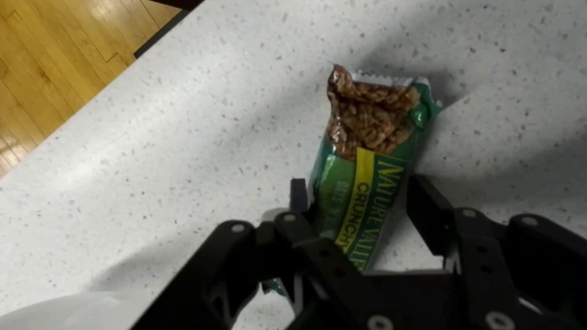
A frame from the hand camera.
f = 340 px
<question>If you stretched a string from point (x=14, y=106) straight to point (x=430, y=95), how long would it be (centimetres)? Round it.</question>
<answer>169 cm</answer>
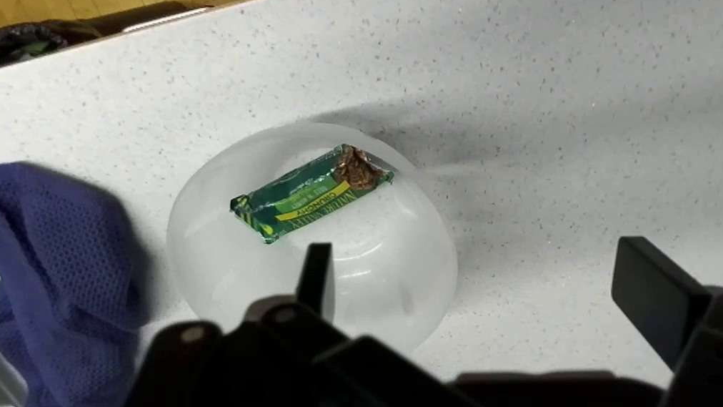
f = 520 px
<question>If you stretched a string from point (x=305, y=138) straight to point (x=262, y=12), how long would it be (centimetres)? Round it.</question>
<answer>9 cm</answer>
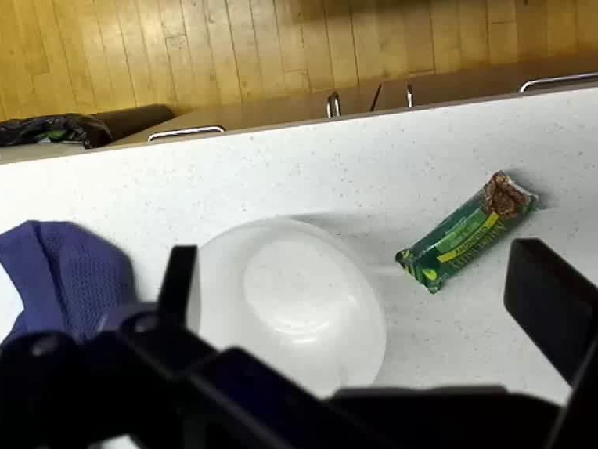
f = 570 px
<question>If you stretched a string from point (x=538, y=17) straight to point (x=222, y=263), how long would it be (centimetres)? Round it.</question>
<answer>119 cm</answer>
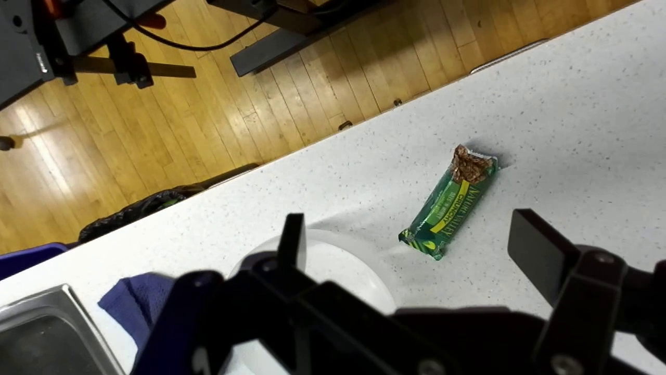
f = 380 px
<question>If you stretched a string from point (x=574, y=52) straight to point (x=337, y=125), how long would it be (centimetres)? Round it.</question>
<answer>109 cm</answer>
